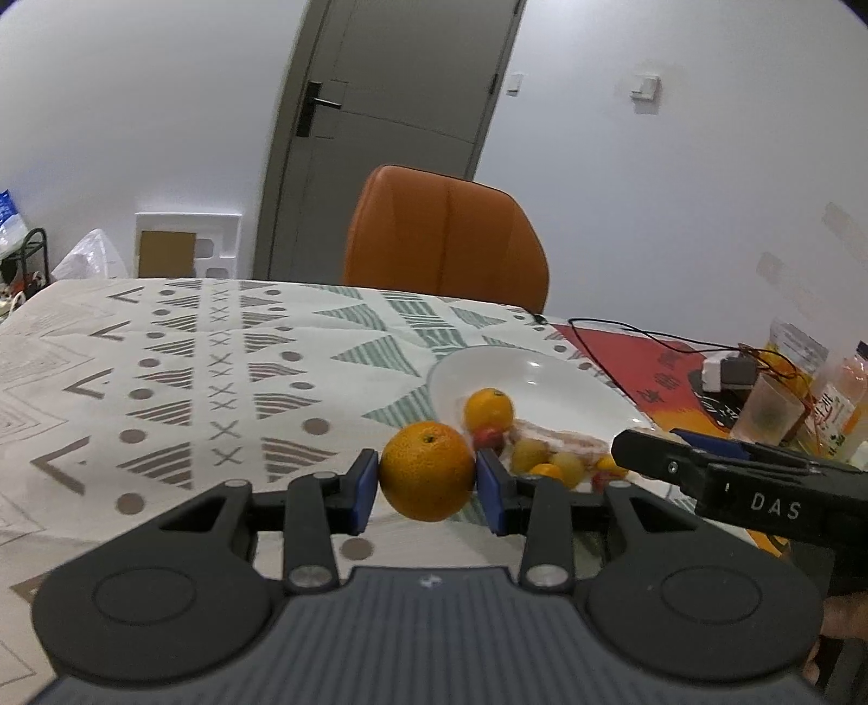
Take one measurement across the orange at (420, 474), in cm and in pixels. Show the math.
Real span ≈ 3.5 cm
Edge pixels: (383, 493), (470, 450)
Span in the image = √((470 - 383)² + (493 - 450)²) = 97 px
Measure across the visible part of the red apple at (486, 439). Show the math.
Real span ≈ 2.3 cm
Edge pixels: (472, 436), (504, 443)
Span in the image = √((504 - 472)² + (443 - 436)²) = 33 px
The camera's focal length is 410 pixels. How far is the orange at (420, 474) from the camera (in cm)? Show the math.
Distance = focal length × real span / span in the image = 410 × 3.5 / 97 = 14.8 cm
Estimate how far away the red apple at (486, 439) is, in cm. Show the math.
Distance = focal length × real span / span in the image = 410 × 2.3 / 33 = 28.6 cm
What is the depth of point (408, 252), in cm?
74.7
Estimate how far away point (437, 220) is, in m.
0.786
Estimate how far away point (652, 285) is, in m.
0.923
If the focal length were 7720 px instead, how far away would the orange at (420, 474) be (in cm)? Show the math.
Distance = focal length × real span / span in the image = 7720 × 3.5 / 97 = 278.6 cm
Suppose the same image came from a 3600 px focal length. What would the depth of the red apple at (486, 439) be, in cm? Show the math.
Distance = focal length × real span / span in the image = 3600 × 2.3 / 33 = 250.9 cm
